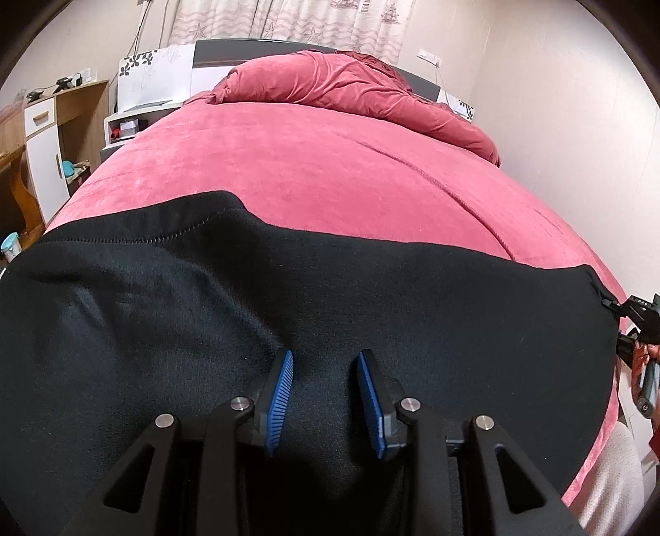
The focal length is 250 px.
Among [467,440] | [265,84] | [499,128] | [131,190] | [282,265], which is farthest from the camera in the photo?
[499,128]

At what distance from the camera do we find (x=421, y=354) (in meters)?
0.127

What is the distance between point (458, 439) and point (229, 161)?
329mm

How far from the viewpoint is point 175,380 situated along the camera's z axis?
9.0 centimetres

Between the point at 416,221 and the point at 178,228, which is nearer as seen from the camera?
the point at 178,228

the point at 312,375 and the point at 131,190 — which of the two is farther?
the point at 131,190

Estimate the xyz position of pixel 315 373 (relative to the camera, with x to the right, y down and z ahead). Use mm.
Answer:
(-4, 39, 110)

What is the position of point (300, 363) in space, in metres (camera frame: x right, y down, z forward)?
(-0.011, 0.035, 0.112)

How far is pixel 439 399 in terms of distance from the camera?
4.45 inches

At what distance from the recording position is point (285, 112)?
0.591m

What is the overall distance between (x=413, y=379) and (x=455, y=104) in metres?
2.533

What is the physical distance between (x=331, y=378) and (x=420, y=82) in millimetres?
2308

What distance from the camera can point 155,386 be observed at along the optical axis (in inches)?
3.34

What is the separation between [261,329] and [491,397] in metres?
0.136

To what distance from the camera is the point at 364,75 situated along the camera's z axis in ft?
2.921

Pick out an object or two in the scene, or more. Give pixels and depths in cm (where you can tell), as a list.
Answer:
- patterned curtain [288, 20]
- rumpled dark pink duvet [351, 90]: 83.2 cm
- pink bed [309, 173]: 26.8 cm

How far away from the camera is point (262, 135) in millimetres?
363

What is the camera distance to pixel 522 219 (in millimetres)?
412
